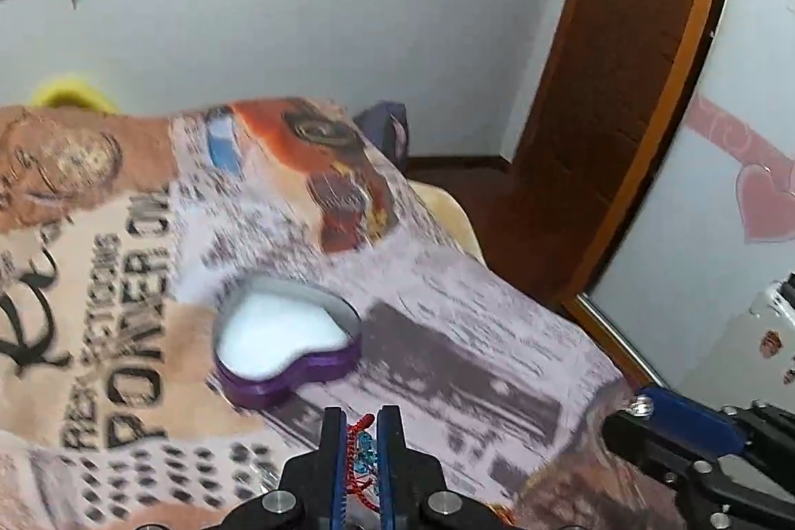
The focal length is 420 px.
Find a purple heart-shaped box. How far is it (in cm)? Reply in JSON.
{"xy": [288, 346], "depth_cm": 27.4}
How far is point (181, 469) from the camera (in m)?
0.213
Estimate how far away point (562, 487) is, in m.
0.229
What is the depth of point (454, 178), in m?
2.015
